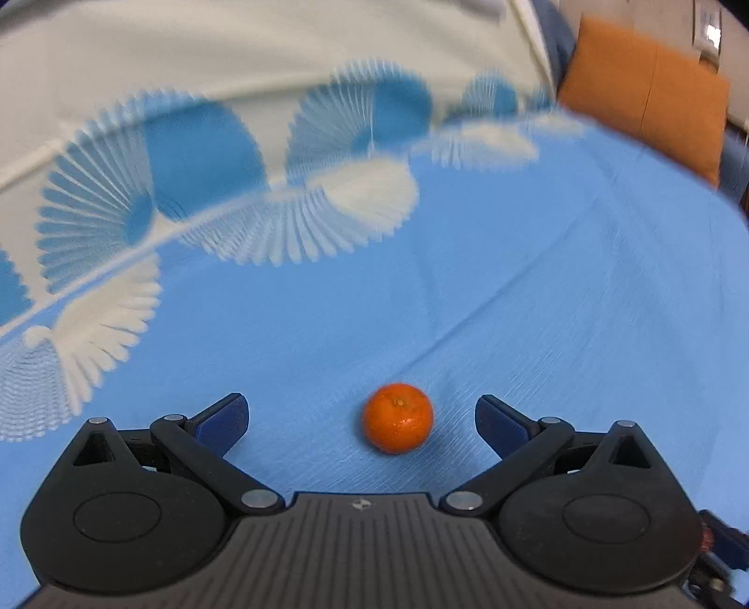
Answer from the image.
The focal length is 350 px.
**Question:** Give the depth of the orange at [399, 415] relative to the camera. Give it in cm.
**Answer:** I'd estimate 16.3 cm.

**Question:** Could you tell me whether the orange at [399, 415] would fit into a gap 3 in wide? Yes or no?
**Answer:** Yes

